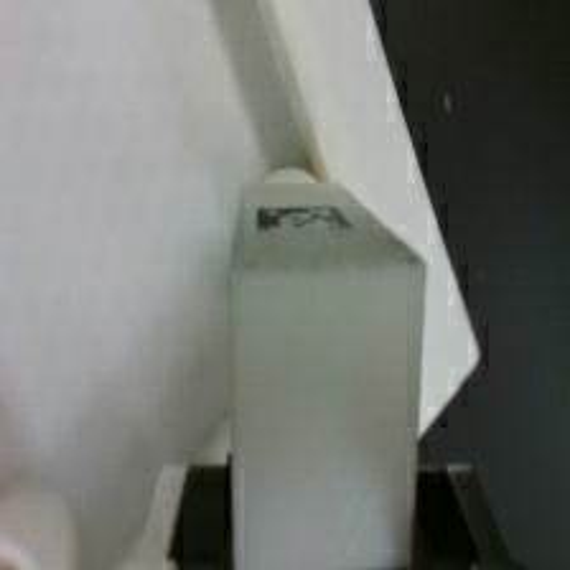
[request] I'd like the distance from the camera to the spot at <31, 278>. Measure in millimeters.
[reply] 145 mm
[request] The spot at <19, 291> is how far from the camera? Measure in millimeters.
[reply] 144 mm
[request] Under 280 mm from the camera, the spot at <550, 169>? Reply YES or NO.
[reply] YES
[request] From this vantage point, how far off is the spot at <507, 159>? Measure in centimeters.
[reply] 16.6 cm
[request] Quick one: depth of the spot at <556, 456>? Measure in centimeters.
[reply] 18.0 cm
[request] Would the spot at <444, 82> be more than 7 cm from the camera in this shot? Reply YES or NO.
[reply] YES
